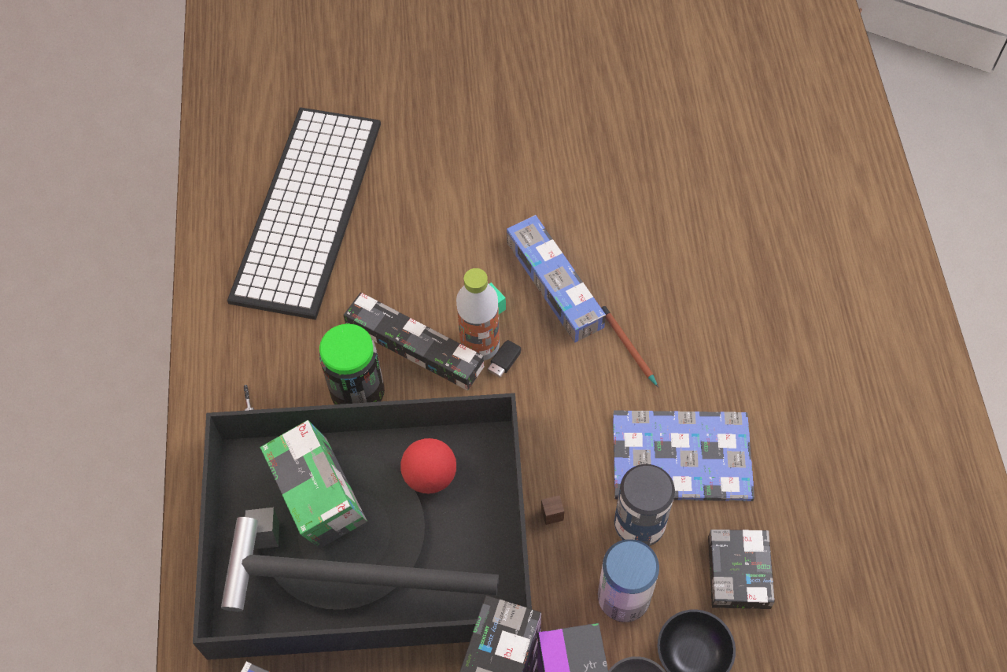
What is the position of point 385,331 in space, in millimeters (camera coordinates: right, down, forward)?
(-162, -6, 1696)

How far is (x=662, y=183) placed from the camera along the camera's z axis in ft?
6.078

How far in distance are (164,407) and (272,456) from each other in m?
1.180

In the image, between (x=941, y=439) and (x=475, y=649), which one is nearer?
(x=475, y=649)

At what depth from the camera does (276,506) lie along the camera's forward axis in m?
1.590

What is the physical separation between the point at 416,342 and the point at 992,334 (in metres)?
1.556

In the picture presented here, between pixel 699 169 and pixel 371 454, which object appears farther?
pixel 699 169

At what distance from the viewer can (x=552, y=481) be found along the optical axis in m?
1.620

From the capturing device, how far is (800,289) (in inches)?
69.23

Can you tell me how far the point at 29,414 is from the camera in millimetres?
2634

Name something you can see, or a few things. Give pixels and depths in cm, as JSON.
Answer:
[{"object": "book", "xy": [687, 451], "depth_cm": 162.6}, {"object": "block", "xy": [552, 510], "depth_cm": 156.6}]

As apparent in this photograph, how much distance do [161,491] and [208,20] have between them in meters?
1.008

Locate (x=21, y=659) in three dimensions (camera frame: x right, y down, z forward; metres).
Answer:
(-0.929, 0.622, 2.377)

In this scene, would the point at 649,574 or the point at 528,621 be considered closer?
the point at 528,621

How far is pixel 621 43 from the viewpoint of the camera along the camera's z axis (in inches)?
78.34

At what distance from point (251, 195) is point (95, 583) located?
3.334 ft

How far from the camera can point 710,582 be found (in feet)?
5.073

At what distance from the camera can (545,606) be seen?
153.8 centimetres
